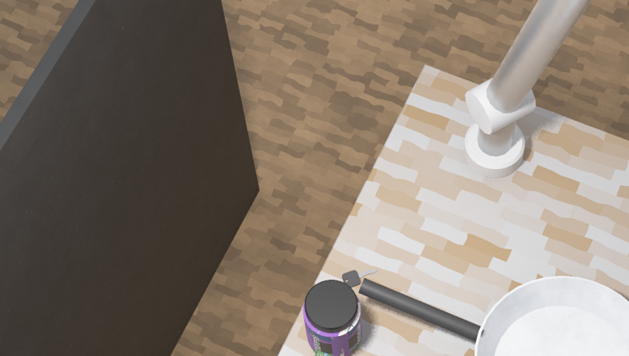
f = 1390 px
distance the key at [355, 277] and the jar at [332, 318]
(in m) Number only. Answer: 0.15
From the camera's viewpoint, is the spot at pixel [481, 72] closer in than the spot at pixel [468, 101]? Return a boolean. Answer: false
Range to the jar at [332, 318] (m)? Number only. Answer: 1.78
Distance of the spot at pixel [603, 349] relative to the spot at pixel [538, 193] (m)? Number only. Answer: 0.25
